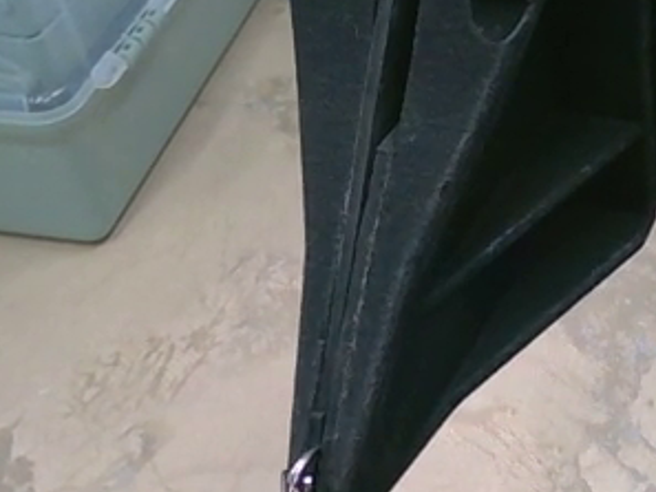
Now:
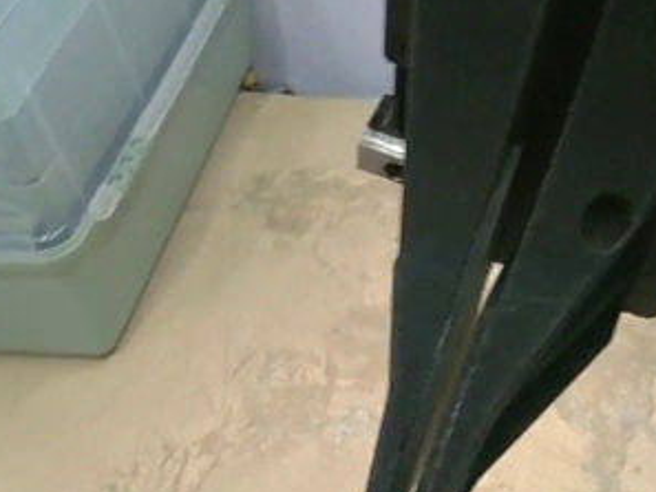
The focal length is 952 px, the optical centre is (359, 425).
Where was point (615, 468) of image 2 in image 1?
[626, 400]
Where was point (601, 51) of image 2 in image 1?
moved
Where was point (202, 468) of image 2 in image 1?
[187, 364]
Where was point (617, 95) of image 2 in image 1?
moved
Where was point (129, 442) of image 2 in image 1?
[112, 332]
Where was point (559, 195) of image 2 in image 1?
moved
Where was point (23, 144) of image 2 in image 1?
out of view
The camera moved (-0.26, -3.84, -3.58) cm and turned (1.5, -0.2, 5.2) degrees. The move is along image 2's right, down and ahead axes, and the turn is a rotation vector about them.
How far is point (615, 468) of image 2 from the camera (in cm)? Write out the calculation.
In image 1: (626, 400)
Lens distortion: small
With the camera's turn undone = (626, 400) rotated by (-1.5, 0.2, -5.2) degrees = (627, 401)
Disparity in y = 401 - 468 = -67 px
Pixels from centre = 401 - 425 = -24 px
Depth = (focal length * move down - pixels from centre * move ahead) / disparity = (952 * (-3.84) - (-24) * (-3.58)) / (-67) = (-3655.68 - 85.92) / (-67) = -3741.6 / (-67) = 55.8 cm
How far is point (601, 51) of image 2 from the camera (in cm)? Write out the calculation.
In image 1: it moved, so can't triangulate
Estimated depth ≈ 13.5 cm
